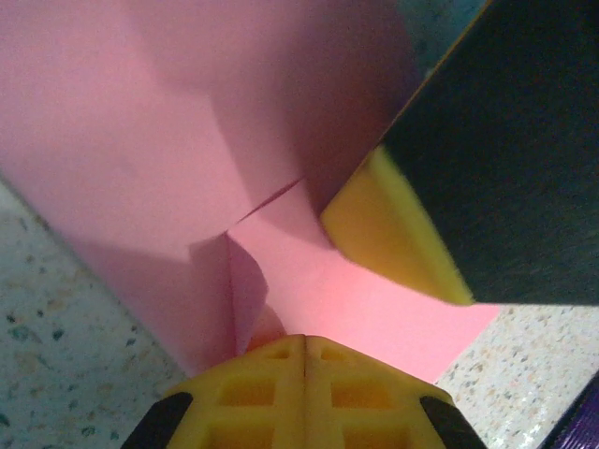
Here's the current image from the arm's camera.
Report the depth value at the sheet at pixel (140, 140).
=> 7.7 centimeters
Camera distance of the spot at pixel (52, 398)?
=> 7.7 centimeters
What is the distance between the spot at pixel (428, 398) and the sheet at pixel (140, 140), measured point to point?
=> 7.5 centimeters
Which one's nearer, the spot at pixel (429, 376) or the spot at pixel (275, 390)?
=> the spot at pixel (275, 390)
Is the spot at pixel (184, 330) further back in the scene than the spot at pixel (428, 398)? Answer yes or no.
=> yes
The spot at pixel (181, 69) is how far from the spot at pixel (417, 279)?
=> 6.7 centimeters
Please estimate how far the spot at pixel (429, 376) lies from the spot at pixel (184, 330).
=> 9.2 centimeters
